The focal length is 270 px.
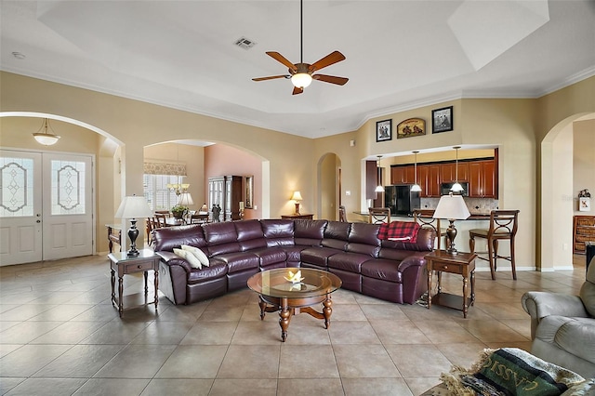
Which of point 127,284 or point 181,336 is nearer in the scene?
point 181,336

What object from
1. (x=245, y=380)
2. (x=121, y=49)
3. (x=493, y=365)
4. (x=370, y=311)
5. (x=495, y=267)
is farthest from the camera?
(x=495, y=267)

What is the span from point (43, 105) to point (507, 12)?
21.1 feet

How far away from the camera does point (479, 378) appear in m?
1.33

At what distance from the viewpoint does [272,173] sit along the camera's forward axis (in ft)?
24.2

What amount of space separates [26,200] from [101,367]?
535 cm

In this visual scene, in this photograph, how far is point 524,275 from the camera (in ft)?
15.7

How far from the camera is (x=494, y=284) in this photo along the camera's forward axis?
14.2ft

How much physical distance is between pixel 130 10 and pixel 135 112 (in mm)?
1992

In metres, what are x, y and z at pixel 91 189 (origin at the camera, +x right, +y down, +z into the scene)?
(-4.88, -0.21, 6.43)

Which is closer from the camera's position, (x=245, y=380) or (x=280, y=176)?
(x=245, y=380)

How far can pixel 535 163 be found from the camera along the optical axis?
510 centimetres

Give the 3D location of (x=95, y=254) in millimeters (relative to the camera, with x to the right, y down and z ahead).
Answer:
(-4792, 1333, 6430)

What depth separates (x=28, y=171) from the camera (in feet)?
18.5

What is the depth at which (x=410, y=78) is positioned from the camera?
4.70 meters

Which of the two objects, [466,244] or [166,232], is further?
[466,244]

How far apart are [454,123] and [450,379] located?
4990 millimetres

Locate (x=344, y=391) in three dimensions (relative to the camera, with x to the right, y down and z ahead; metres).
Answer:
(0.34, 1.42, 1.99)

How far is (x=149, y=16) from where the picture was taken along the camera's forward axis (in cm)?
348

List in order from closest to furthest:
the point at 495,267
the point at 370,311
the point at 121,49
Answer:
the point at 370,311 → the point at 121,49 → the point at 495,267

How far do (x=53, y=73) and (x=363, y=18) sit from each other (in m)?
4.60

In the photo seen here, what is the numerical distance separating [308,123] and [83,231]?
5.92 m

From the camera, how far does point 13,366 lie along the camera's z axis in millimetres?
2287
